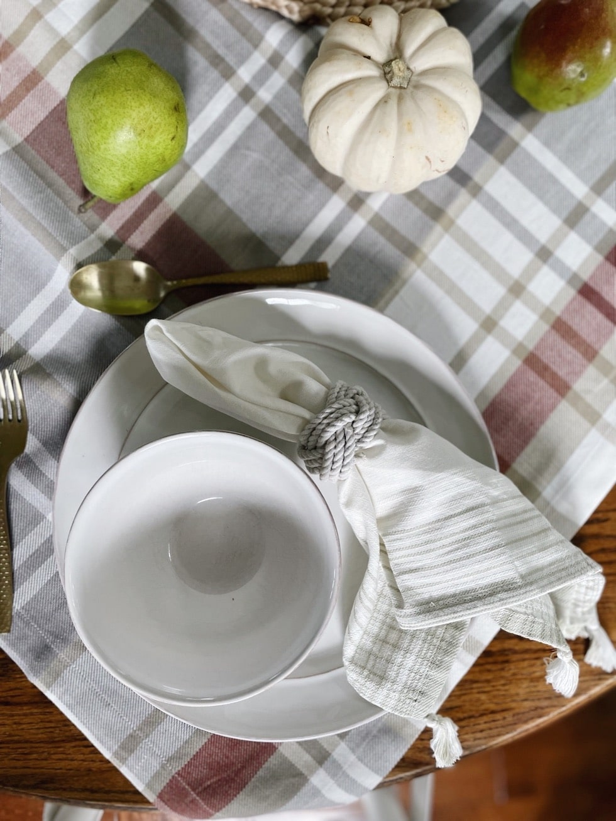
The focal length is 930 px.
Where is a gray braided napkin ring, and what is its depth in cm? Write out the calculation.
Pixel: (339, 432)
Edge pixels: (313, 472), (364, 391)
Size in the image = √((364 - 313)² + (472 - 391)²) = 96 px
Real size ≈ 5.2 cm
Distance = focal length · real size / size in the image = 930 · 5.2 / 96 = 50.4 cm
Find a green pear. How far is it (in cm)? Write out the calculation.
Pixel: (124, 124)
Edge pixels: (119, 201), (131, 48)
Size in the image = √((131 - 119)² + (201 - 48)²) = 153 px
Real size ≈ 8.9 cm
Distance = focal length · real size / size in the image = 930 · 8.9 / 153 = 54.1 cm
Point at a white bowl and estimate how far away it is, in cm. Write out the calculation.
Pixel: (203, 566)
Edge pixels: (94, 655), (311, 480)
Size in the image = √((311 - 94)² + (655 - 480)²) = 279 px
Real size ≈ 15.5 cm
Distance = focal length · real size / size in the image = 930 · 15.5 / 279 = 51.7 cm
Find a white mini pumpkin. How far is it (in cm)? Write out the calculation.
Pixel: (390, 99)
Edge pixels: (357, 190), (423, 9)
Size in the image = √((423 - 357)² + (190 - 9)²) = 193 px
Real size ≈ 11.4 cm
Distance = focal length · real size / size in the image = 930 · 11.4 / 193 = 54.9 cm
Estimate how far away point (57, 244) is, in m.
0.588
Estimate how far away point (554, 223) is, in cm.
62.0
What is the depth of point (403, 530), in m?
0.523
